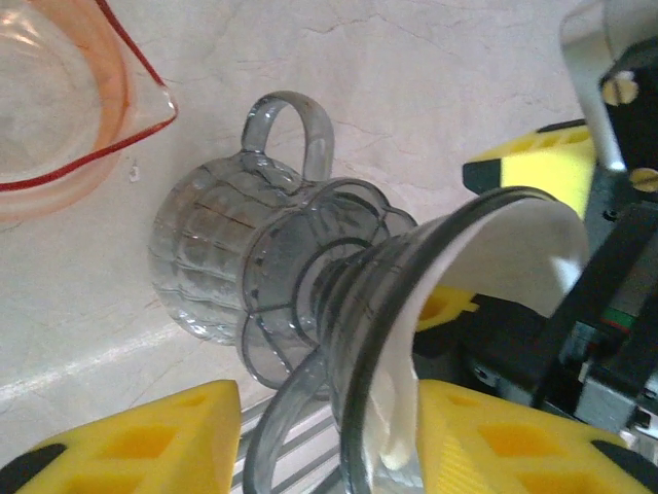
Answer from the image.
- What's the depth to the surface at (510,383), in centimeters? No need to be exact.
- Somewhere near 9 centimeters.
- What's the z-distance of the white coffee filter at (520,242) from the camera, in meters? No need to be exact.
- The depth is 0.12 meters.
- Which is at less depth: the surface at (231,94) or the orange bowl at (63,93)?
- The orange bowl at (63,93) is nearer.
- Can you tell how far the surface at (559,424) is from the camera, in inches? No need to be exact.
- Depth: 3 inches.
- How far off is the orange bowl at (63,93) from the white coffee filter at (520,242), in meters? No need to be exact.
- Roughly 0.20 meters in a straight line.
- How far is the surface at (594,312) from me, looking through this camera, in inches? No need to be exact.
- Roughly 4 inches from the viewpoint.
